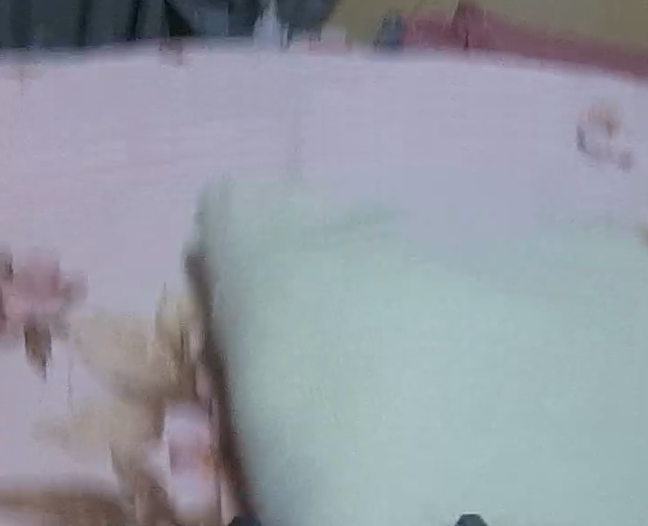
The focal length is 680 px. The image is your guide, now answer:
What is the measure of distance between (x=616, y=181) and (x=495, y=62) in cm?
16.5

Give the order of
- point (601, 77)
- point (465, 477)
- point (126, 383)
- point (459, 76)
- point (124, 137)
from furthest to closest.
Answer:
point (601, 77)
point (459, 76)
point (124, 137)
point (126, 383)
point (465, 477)

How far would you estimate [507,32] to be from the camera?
61.80 inches

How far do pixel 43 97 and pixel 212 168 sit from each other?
0.410 ft

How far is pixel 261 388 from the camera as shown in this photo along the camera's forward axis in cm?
18.2

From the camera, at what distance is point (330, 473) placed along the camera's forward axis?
16.1 centimetres

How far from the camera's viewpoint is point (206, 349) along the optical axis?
8.52 inches

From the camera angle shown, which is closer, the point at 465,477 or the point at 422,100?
the point at 465,477

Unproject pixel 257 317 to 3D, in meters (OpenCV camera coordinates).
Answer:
(-0.020, 0.016, 0.198)

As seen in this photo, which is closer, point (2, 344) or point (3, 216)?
point (2, 344)

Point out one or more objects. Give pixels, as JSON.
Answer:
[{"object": "pale cloth", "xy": [462, 360]}]

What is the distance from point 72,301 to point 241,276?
0.067 m

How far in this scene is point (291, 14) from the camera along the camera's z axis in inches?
55.56

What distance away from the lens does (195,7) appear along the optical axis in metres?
1.368

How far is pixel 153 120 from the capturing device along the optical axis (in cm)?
34.7

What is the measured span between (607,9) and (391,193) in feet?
5.486

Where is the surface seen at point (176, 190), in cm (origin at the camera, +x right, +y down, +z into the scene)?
(-6.6, -3.3, 29.6)

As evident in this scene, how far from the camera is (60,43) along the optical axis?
4.403 feet
